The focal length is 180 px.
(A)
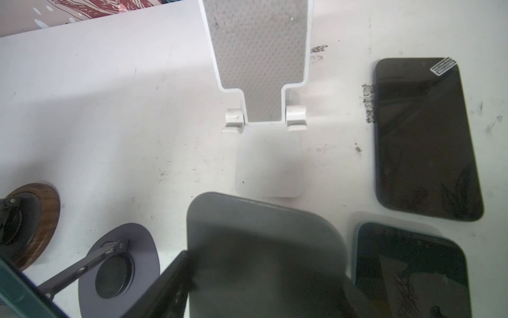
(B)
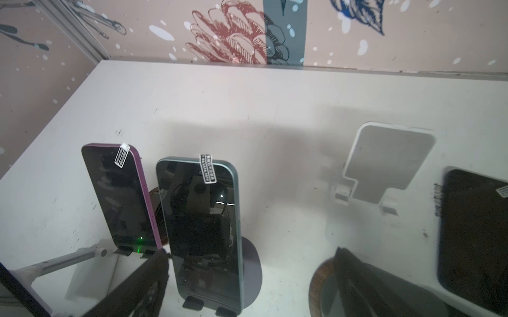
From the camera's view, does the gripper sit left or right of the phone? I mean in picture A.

Left.

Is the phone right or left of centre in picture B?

Left.

